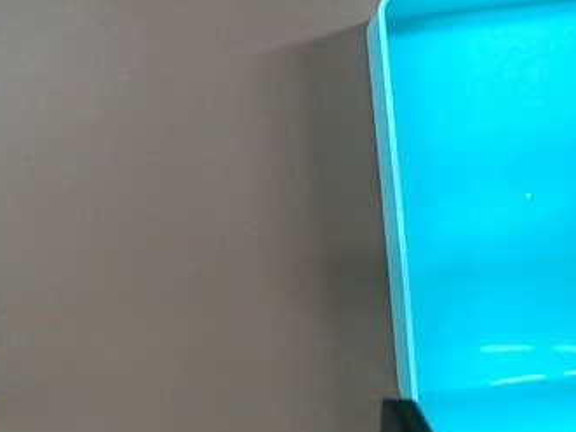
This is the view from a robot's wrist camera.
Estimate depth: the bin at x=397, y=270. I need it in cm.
~47.5 centimeters
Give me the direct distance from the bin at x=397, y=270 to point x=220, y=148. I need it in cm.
~16.0 centimeters
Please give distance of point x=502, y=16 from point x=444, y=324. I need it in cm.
~24.2 centimeters
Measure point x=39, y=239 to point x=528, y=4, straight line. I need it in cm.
~41.6 centimeters
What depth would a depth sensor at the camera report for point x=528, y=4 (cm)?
~50.9 centimeters
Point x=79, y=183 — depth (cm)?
~51.4 centimeters
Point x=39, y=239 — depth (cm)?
~52.0 centimeters
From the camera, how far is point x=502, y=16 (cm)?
~50.9 centimeters
